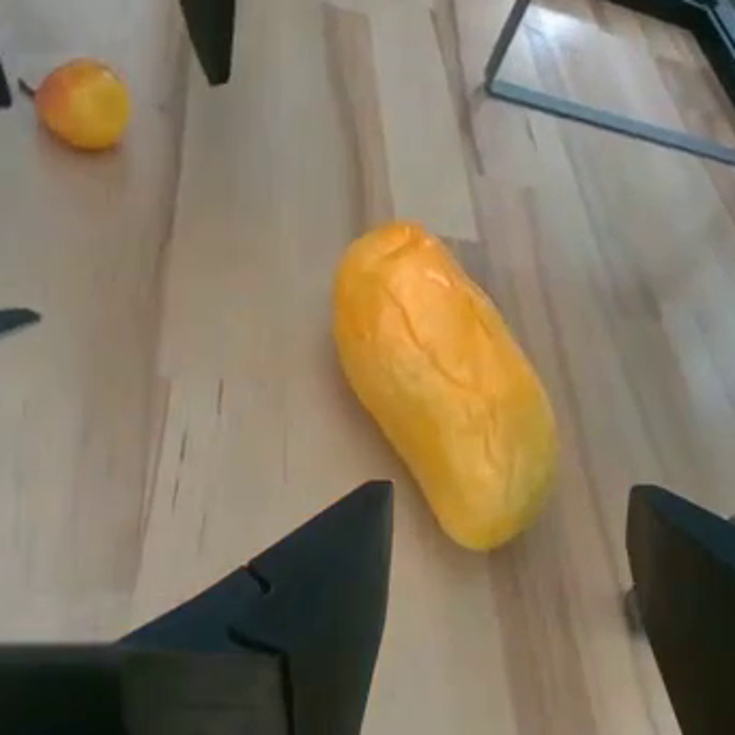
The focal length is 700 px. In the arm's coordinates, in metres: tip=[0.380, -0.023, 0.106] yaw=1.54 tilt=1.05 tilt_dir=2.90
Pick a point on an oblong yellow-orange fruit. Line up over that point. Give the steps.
Oblong yellow-orange fruit: pixel (443, 385)
Where the gripper would land: (344, 694)
Error right in the picture ~ 0.011 m
Error up in the picture ~ 0.081 m
Picture right, in the arm's axes = (cos(yaw), sin(yaw)) = (cos(1.54), sin(1.54)) = (0.031, 1.000)
Picture up, in the arm's axes = (-sin(yaw), cos(yaw)) = (-1.000, 0.031)
Move = error right * picture right + error up * picture up = 0.011 * (0.031, 1.000) + 0.081 * (-1.000, 0.031) = (-0.081, 0.014) m
Target = tip + move = (0.380, -0.023) + (-0.081, 0.014) = (0.299, -0.009) m
Distance to move = sqrt((-0.081)**2 + 0.014**2) = 0.082 m
Lined up before the move (within 0.02 m)? 0.082 >= 0.02, so no
